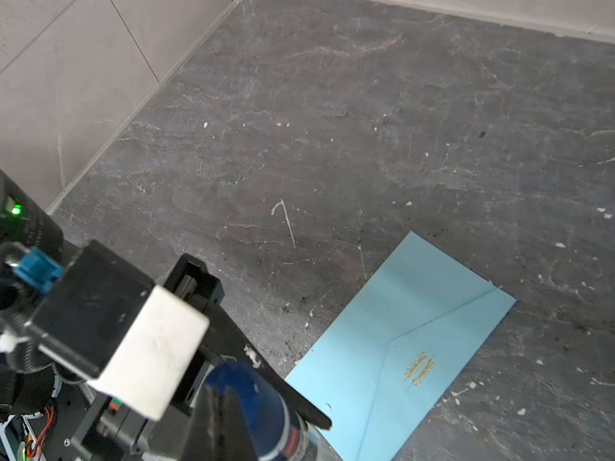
(1) How far is the spot at (569, 139) located from the spot at (588, 449) in centimeters?
Solution: 29.1 cm
(2) depth of the spot at (588, 449)
Give it in centimeters.
Solution: 34.9 cm
(3) Which sits closer to the camera, the spot at (567, 288) or the spot at (221, 41), in this frame?
Solution: the spot at (567, 288)
